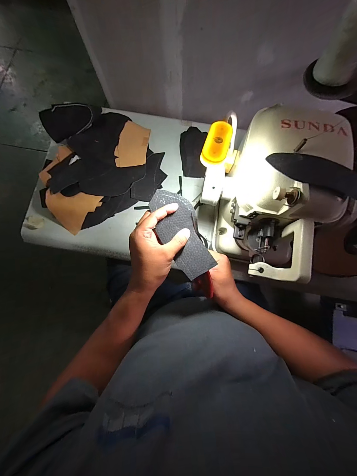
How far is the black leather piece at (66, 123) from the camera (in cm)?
60.1
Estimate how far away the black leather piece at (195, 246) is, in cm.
34.7
